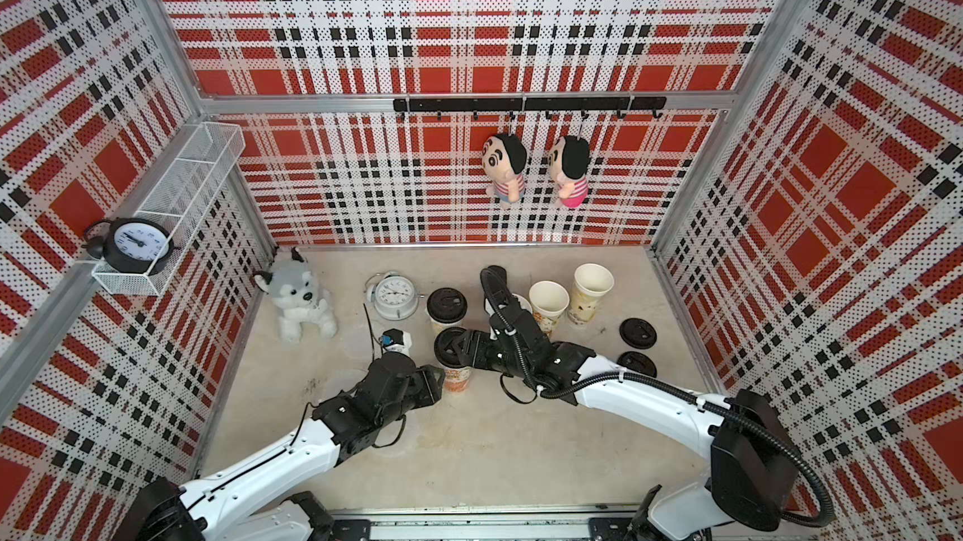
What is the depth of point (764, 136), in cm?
86.8
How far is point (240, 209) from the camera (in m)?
1.113
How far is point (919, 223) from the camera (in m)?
0.582
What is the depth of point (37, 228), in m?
0.568
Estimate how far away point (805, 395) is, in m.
0.775
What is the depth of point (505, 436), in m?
0.880
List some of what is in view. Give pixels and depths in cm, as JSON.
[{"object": "black alarm clock on shelf", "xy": [143, 247], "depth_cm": 65.6}, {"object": "white twin-bell alarm clock", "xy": [392, 296], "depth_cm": 107.1}, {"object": "hanging boy doll striped shirt", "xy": [505, 157], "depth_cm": 92.6}, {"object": "hanging doll pink shirt", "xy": [569, 164], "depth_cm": 95.9}]
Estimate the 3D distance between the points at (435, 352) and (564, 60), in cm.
66.7
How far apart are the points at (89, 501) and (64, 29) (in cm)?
71.9
